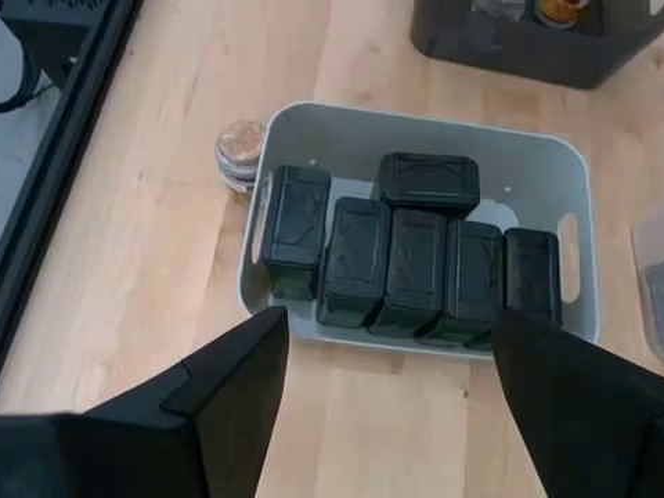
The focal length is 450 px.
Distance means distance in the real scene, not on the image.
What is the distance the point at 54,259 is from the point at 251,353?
0.290 meters

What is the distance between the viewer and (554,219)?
293mm

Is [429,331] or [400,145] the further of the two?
[400,145]

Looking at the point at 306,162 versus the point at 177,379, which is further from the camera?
the point at 306,162

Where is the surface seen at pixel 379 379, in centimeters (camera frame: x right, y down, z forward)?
(3.2, 8.7, 29.6)

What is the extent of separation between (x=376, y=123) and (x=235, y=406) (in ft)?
0.766

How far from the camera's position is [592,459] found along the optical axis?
0.226 ft

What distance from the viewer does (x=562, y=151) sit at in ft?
0.892

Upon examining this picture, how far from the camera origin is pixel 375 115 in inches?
10.65

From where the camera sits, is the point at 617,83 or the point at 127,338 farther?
the point at 617,83

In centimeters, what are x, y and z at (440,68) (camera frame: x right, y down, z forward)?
(9.4, -15.5, 38.2)

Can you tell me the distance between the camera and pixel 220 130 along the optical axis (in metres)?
0.350

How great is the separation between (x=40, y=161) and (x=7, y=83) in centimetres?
111.2

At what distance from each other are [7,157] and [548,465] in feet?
4.651

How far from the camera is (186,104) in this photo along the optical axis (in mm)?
356

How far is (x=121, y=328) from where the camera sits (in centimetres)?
29.8

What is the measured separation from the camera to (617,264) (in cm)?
33.1

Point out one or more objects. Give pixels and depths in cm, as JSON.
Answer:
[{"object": "pale grey tray", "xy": [569, 173], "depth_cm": 27.5}]
